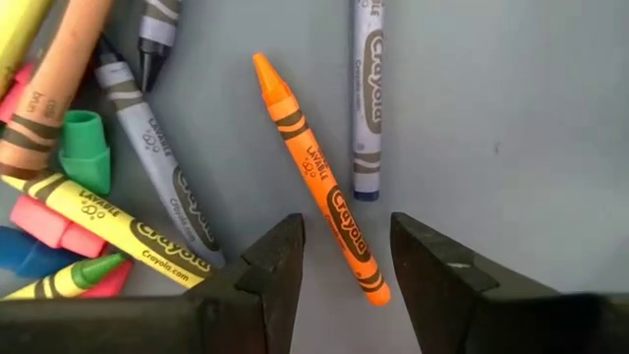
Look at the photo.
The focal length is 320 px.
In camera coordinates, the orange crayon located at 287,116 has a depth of 0.090m.
